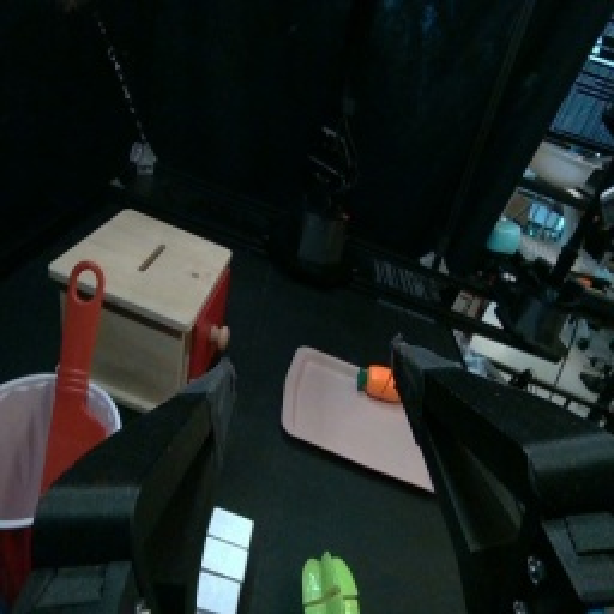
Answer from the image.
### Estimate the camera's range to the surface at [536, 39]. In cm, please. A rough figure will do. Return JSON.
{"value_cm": 87}

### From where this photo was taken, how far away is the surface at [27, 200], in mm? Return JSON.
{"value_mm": 609}

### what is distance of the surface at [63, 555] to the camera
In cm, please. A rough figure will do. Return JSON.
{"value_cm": 7}

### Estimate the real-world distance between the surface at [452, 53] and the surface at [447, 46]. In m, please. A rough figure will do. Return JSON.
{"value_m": 0.02}

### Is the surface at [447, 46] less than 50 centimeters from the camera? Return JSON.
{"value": false}

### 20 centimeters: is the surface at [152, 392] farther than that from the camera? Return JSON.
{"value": true}

